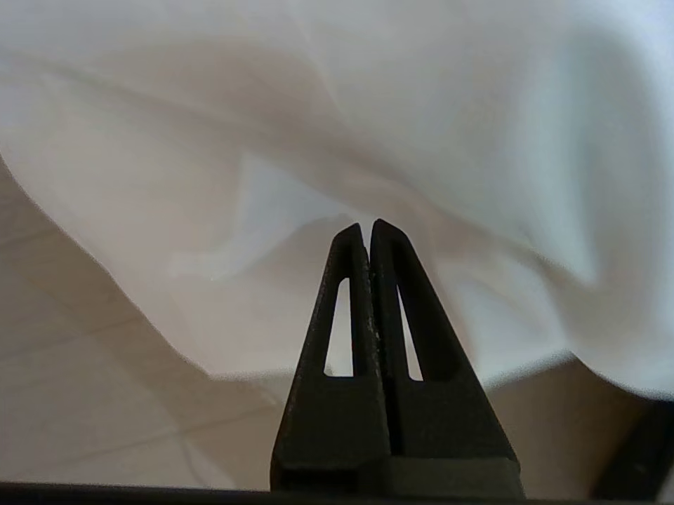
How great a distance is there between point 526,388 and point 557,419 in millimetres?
64

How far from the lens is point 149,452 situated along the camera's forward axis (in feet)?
2.288

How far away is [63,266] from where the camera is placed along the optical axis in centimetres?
73.9

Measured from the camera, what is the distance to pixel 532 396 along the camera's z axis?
0.710m

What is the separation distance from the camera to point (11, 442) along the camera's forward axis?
2.335 feet

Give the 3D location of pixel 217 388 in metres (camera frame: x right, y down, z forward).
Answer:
(-0.185, 0.212, 0.701)

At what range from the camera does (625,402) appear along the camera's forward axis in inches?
27.45

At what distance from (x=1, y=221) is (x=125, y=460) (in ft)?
1.481

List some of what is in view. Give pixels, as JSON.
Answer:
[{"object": "duvet", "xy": [368, 126]}]

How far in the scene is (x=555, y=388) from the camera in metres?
0.706

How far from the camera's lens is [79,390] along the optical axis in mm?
714

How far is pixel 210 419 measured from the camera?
698mm

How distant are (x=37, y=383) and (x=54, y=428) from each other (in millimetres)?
77

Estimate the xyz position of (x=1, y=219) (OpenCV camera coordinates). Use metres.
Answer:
(-0.570, -0.057, 0.756)
